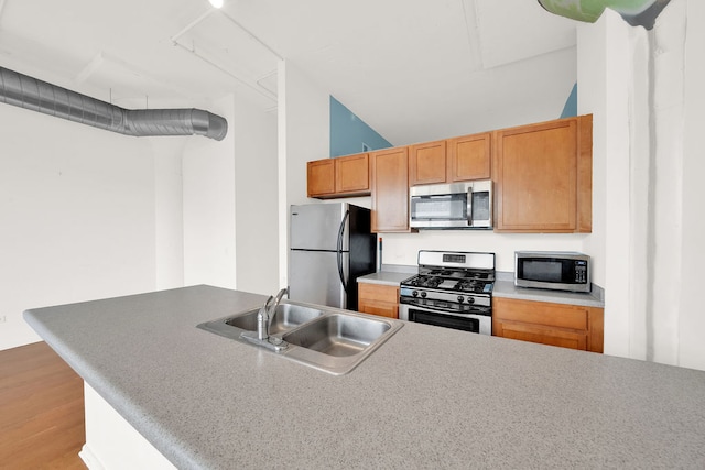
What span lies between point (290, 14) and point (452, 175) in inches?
77.1

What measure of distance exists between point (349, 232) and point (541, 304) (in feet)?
5.46

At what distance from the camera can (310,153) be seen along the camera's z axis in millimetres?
3197

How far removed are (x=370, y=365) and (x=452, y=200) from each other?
6.50ft

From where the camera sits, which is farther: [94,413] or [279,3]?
[279,3]

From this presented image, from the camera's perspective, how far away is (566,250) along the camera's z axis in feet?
7.82

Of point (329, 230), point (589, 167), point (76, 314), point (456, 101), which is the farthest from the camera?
point (456, 101)

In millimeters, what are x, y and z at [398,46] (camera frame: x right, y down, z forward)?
(444, -1829, 2607)

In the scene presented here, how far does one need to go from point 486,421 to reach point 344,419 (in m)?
0.31

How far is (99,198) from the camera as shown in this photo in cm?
367

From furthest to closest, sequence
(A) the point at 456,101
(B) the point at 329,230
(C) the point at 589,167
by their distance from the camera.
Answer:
1. (A) the point at 456,101
2. (B) the point at 329,230
3. (C) the point at 589,167

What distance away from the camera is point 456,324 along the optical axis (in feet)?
7.16

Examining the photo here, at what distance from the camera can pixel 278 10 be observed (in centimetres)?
220

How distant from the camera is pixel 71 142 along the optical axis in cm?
343

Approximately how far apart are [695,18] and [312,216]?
2.51 meters

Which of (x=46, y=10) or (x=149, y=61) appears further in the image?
(x=149, y=61)

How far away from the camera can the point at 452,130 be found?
473 centimetres

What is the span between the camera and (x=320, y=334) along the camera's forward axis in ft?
4.33

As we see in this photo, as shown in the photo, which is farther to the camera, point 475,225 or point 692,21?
point 475,225

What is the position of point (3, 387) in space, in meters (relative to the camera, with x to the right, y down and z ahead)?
(-3.04, 1.33, 2.34)

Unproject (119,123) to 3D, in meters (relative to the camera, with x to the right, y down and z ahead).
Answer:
(-2.97, -1.42, 3.42)

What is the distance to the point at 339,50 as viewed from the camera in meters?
2.67

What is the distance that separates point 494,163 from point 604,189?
32.4 inches
